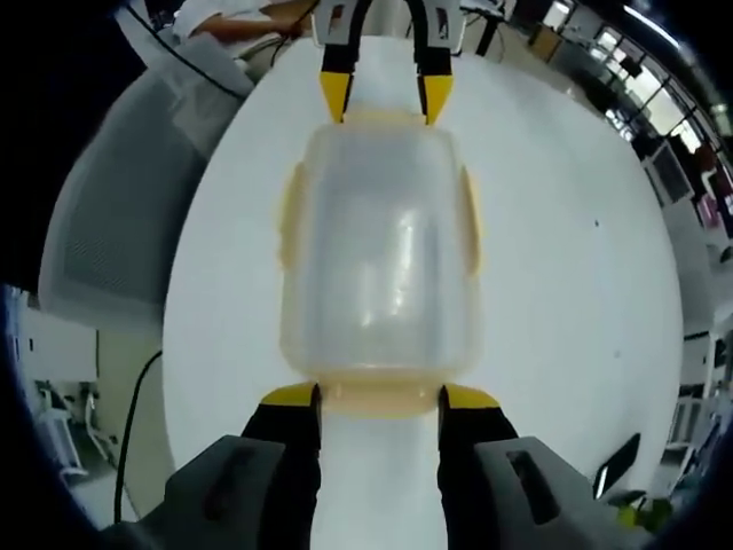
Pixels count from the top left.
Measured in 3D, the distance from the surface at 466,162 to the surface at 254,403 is 346 millimeters.
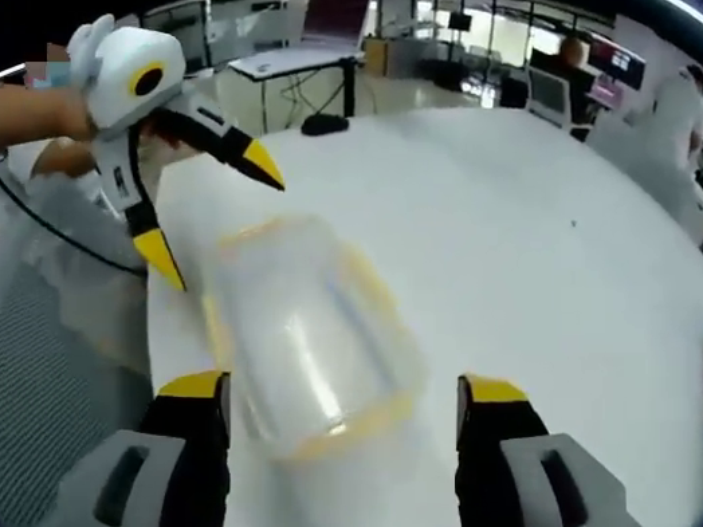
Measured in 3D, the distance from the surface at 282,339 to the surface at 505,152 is 560 millimeters.
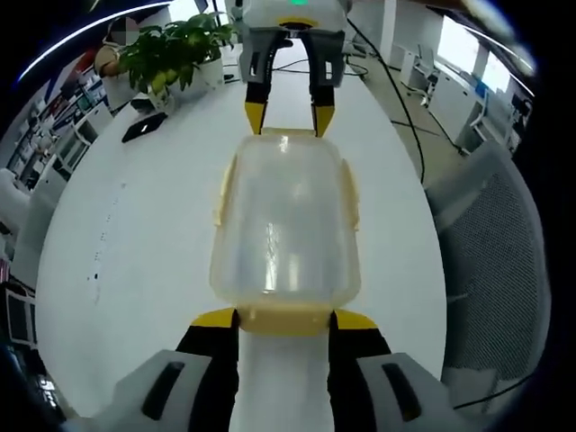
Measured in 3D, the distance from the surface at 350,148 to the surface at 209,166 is 249 millimeters.
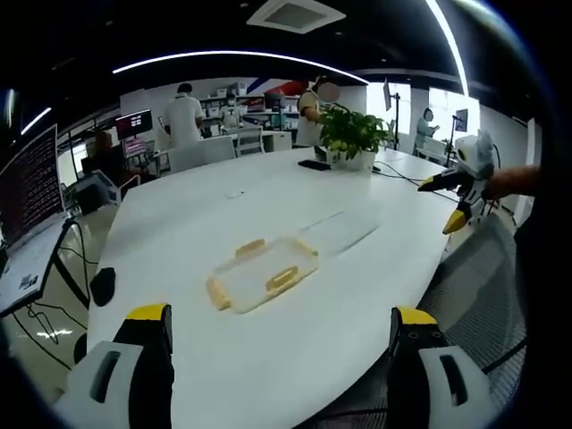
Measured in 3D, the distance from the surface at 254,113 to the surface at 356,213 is 5420 millimeters.
